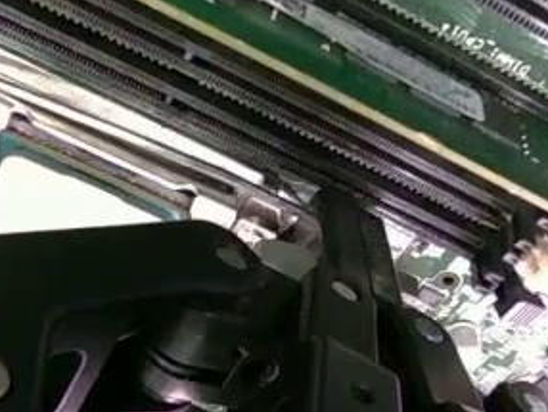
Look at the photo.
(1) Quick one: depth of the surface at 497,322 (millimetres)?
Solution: around 179 mm
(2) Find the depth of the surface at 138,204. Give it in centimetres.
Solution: around 16.4 cm
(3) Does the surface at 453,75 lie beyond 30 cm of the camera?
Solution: no
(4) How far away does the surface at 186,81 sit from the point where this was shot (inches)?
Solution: around 5.9 in
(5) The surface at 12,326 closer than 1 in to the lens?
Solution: no
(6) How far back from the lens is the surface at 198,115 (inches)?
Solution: around 6.0 in
